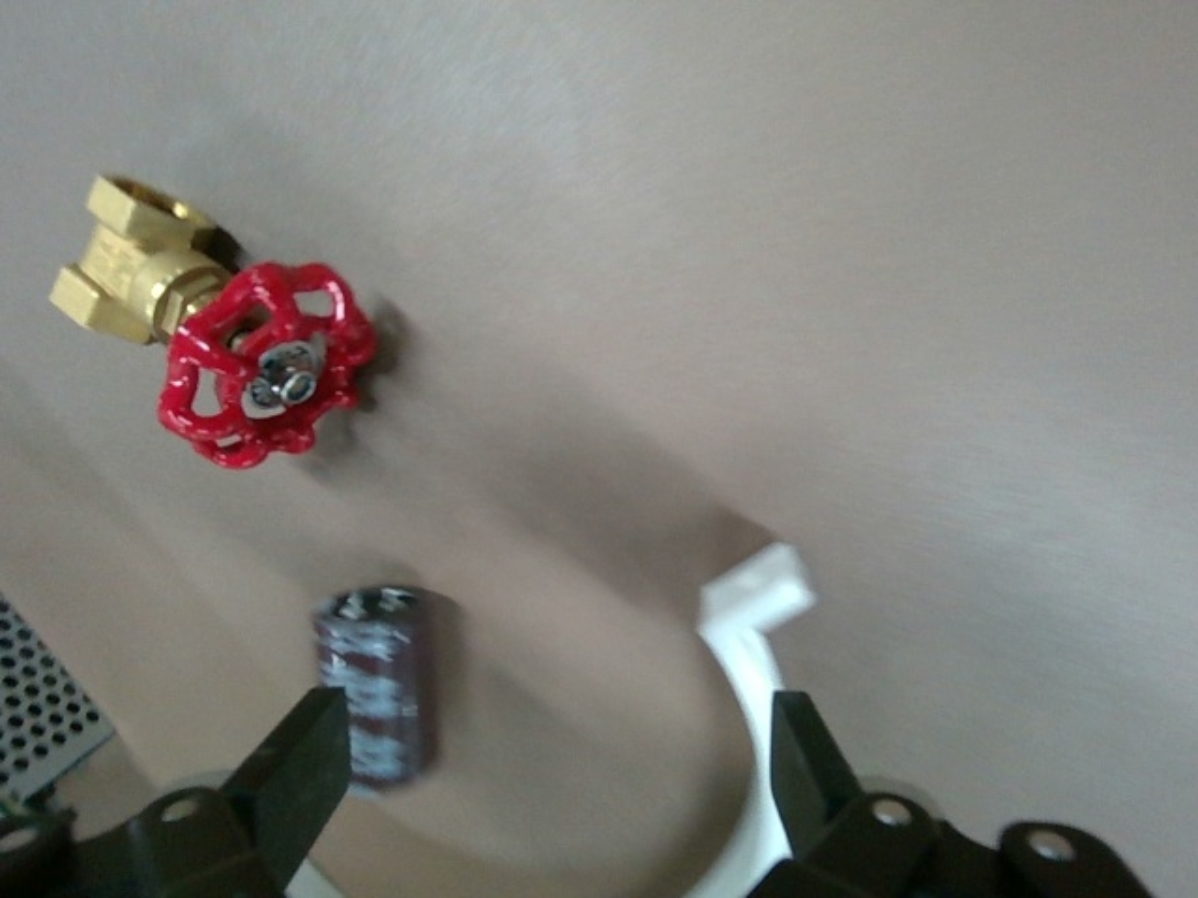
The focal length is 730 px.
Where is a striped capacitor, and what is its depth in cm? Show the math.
Location: (384, 685)
Endpoints: (367, 588), (391, 788)
Size in pixels = sqrt((391 - 367)^2 + (788 - 588)^2) = 201 px
Real size ≈ 5.0 cm
Distance from the camera = focal length * real size / size in pixels = 730 * 5.0 / 201 = 18.2 cm
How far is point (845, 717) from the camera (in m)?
0.19
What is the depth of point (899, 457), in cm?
17.6
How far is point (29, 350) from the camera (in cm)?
19.5
